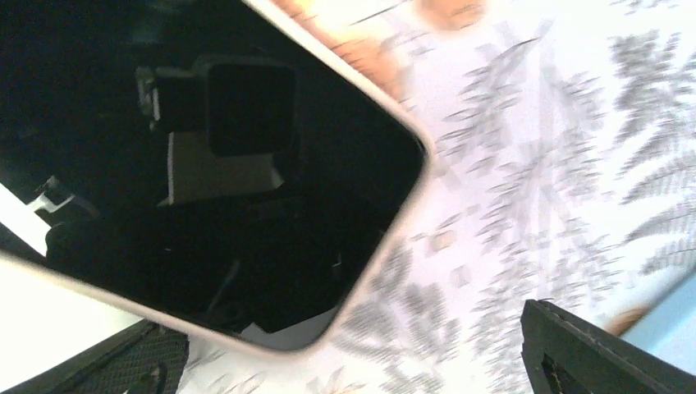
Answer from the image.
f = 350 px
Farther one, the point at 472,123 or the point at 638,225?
For the point at 472,123 versus the point at 638,225, the deeper object is the point at 638,225.
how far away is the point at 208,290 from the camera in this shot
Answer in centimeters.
The distance between the lens and the point at 208,290 is 9.5 cm.
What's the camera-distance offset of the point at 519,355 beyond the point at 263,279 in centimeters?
Measured from the camera, the point at 519,355 sits behind the point at 263,279 by 4.2 cm.
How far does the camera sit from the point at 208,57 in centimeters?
In camera coordinates, the point at 208,57 has a depth of 8.2 cm.
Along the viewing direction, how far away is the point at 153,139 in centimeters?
The point at 153,139 has a depth from the camera of 8.3 cm.
